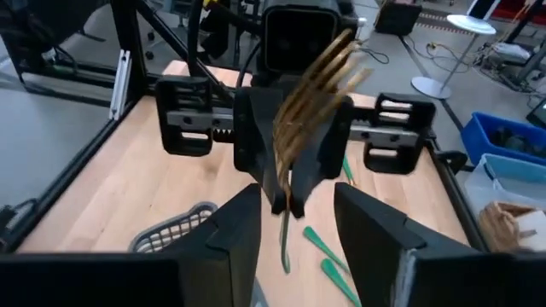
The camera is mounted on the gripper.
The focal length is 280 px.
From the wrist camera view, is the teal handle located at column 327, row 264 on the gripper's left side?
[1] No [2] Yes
[1]
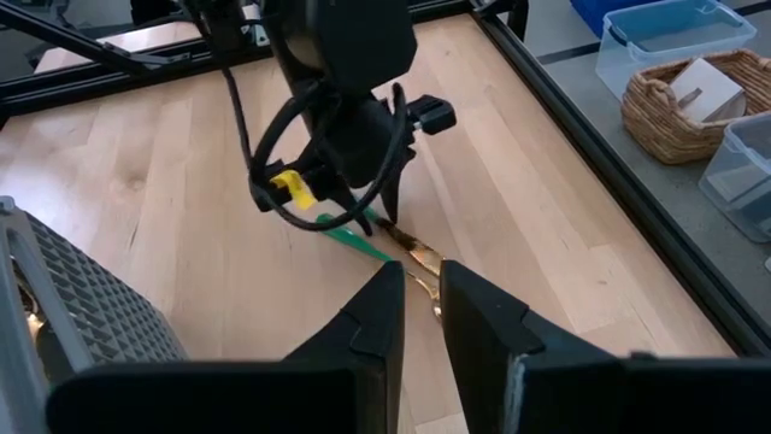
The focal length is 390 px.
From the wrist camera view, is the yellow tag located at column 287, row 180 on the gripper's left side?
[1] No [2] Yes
[2]
